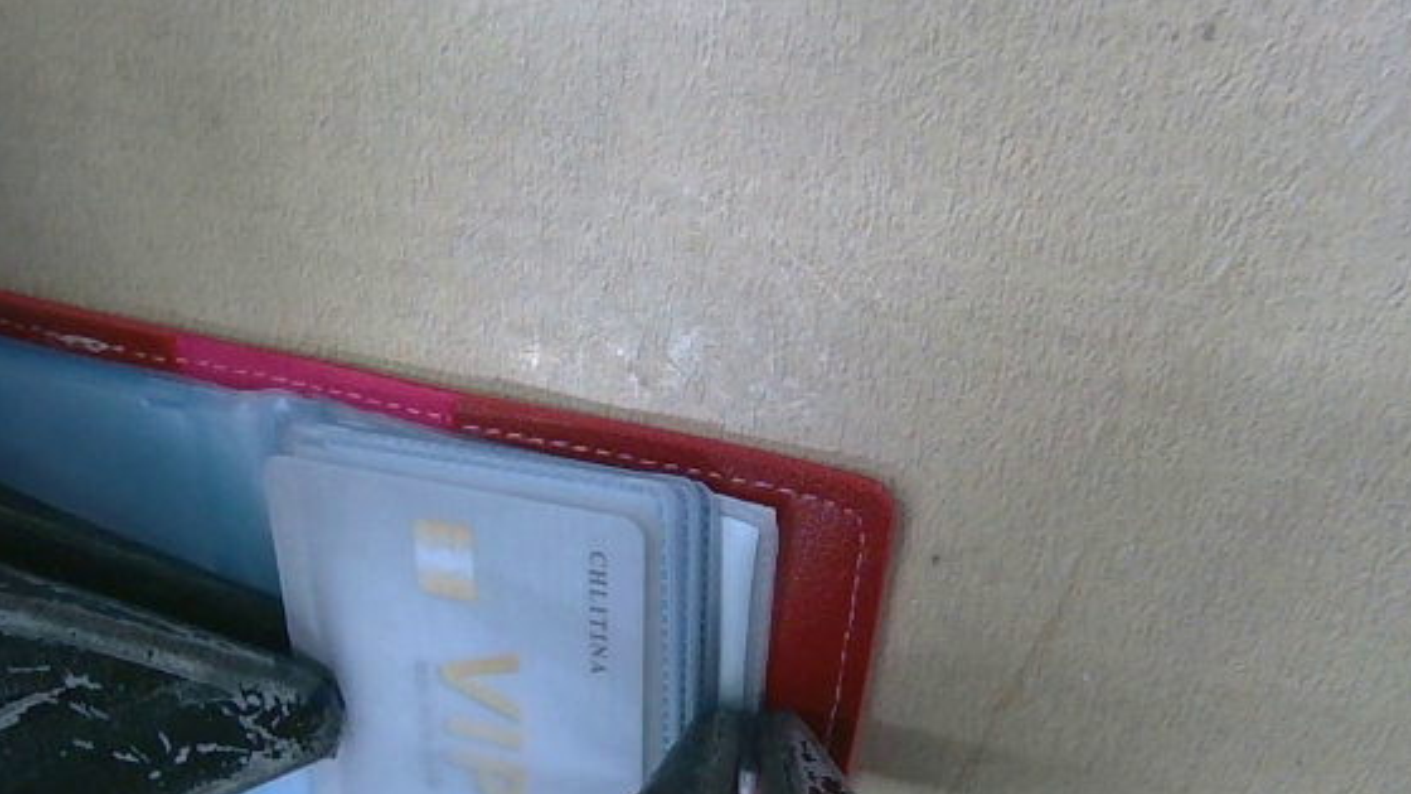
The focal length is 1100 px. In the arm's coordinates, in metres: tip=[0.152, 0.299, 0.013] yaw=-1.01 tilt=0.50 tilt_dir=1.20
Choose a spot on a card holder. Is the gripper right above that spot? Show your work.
Card holder: pixel (832, 502)
Spot straight below the gripper: (762, 722)
Error right in the image ≈ 0.011 m
Error up in the image ≈ 0.036 m
Image right, in the arm's axes = (cos(yaw), sin(yaw)) = (cos(-1.01), sin(-1.01)) = (0.532, -0.847)
Image up, in the arm's axes = (-sin(yaw), cos(yaw)) = (0.847, 0.532)
Move = error right · image right + error up · image up = 0.011 · (0.532, -0.847) + 0.036 · (0.847, 0.532) = (0.036, 0.010) m
Goal = tip + move = (0.152, 0.299) + (0.036, 0.010) = (0.188, 0.309) m
Length of the move = √(0.036² + 0.010²) = 0.037 m
Lined up (within 0.02 m)? 0.037 ≥ 0.02, so no
